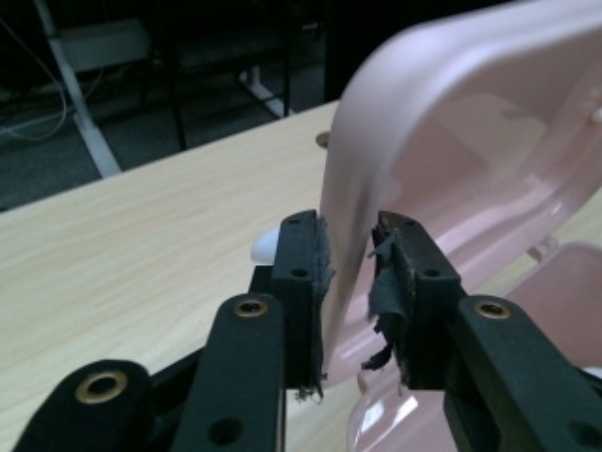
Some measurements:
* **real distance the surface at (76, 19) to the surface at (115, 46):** 142 millimeters
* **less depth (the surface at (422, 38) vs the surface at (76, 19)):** the surface at (422, 38)
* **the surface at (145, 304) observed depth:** 372 millimeters
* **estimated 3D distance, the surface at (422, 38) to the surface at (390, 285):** 51 millimeters
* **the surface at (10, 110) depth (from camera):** 1775 millimeters
